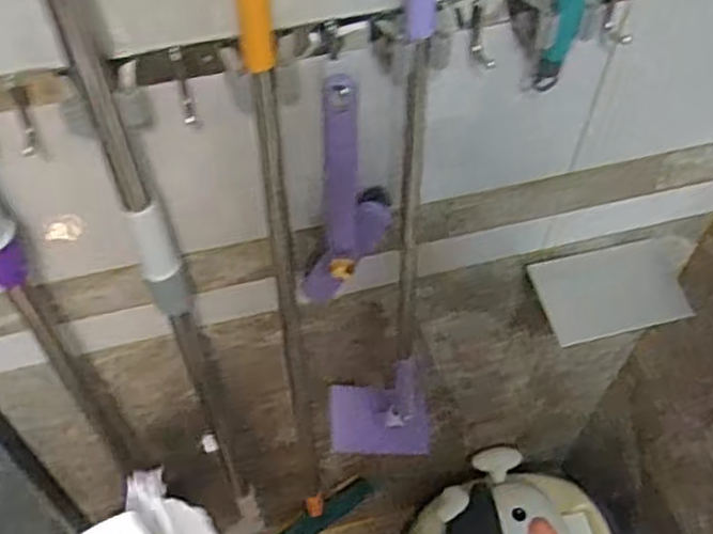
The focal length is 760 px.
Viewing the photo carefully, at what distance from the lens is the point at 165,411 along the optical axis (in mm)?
895

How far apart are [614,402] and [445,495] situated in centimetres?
31.5

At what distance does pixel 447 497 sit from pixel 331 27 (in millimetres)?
942

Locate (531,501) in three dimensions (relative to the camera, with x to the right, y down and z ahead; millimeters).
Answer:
(282, 378, 1230)

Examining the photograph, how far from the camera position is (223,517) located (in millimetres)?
1086

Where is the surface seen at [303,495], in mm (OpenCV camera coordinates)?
(-78, 330, 1092)

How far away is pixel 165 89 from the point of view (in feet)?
1.711

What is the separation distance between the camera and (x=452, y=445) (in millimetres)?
1283

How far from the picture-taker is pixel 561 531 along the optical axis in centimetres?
120.2

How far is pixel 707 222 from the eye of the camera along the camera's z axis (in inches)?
35.48

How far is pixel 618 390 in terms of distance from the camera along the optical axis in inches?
47.09

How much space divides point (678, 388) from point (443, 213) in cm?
53.8

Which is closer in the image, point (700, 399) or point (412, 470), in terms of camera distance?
point (700, 399)

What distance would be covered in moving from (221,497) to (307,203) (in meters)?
0.585

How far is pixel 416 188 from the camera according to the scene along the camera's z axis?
629 mm

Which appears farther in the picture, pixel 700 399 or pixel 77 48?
pixel 700 399

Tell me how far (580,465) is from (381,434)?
0.580m

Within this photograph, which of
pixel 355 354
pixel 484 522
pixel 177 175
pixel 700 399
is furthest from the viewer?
pixel 484 522

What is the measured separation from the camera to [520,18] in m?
0.562

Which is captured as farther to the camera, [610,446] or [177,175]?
[610,446]

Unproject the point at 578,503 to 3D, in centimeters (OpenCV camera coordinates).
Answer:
(35.6, 38.0, 122.9)

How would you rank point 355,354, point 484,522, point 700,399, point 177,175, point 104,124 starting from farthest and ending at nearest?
point 484,522 → point 700,399 → point 355,354 → point 177,175 → point 104,124

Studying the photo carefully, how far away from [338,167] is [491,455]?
0.833 meters
